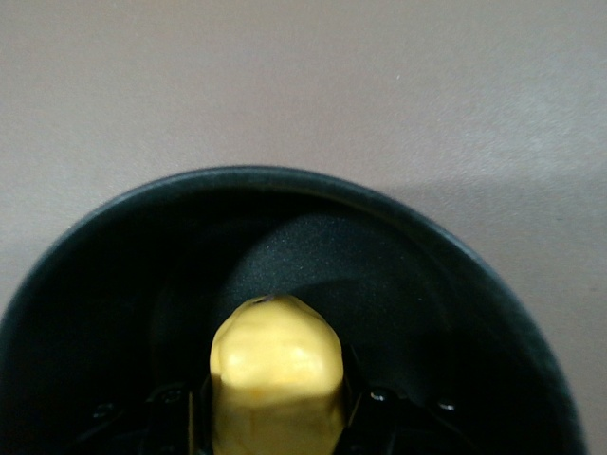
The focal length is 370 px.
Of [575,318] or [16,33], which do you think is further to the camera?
[16,33]

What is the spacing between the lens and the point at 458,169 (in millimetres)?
165

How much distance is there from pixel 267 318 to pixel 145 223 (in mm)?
57

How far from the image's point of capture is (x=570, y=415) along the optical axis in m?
0.138

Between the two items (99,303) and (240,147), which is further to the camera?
(240,147)

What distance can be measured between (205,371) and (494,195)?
14.1 cm

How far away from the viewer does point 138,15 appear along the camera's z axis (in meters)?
0.181

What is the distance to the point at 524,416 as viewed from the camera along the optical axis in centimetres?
12.5

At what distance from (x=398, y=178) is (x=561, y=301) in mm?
90

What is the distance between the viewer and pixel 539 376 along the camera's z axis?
0.428 feet

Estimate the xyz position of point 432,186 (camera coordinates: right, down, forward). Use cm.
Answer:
(5.7, -1.9, 16.7)

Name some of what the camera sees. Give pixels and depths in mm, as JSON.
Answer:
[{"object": "potato", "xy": [275, 374], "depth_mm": 124}]

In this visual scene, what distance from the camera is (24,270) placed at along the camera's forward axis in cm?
19.7

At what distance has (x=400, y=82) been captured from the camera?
0.550 ft

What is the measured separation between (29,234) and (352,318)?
0.579 feet

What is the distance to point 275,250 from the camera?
0.546ft

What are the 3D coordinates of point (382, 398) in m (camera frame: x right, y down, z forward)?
(0.024, 0.052, 0.112)
